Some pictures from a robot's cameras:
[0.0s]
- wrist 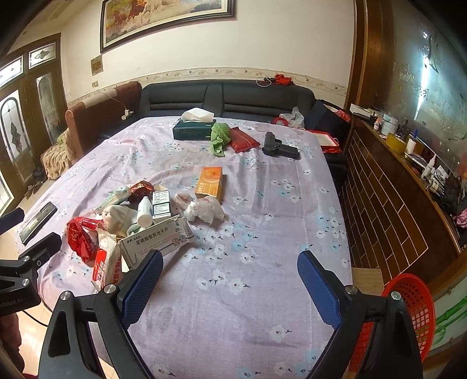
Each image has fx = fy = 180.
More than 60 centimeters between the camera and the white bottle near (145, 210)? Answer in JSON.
{"value": false}
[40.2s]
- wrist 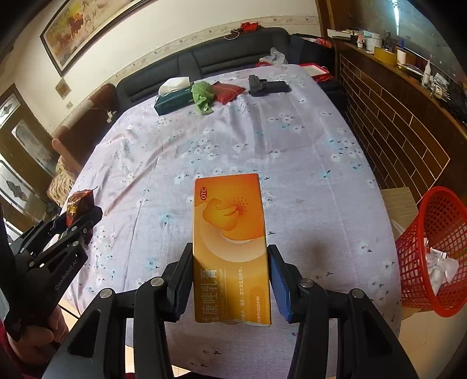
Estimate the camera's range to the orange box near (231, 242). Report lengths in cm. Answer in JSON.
{"value_cm": 10}
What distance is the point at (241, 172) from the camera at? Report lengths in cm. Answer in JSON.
{"value_cm": 30}
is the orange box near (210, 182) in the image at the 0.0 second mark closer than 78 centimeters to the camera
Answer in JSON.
{"value": true}
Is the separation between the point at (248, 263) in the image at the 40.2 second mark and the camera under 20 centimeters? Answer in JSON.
{"value": true}
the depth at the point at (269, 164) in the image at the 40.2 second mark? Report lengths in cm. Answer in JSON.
{"value_cm": 29}
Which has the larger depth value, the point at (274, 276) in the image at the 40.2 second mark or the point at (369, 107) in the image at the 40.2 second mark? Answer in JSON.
{"value": "point at (369, 107) in the image at the 40.2 second mark"}
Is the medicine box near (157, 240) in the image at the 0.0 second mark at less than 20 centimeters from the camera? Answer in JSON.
{"value": false}
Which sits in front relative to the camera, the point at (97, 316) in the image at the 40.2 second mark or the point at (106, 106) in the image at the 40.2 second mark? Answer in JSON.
{"value": "point at (97, 316) in the image at the 40.2 second mark"}
